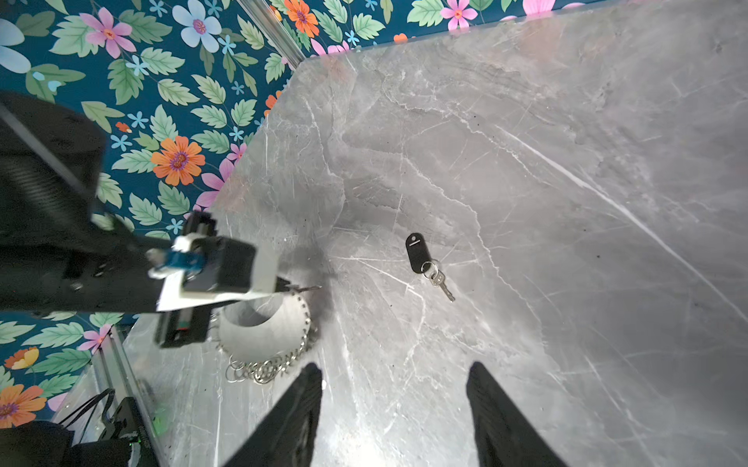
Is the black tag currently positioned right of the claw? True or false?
true
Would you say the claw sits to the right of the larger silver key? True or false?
false
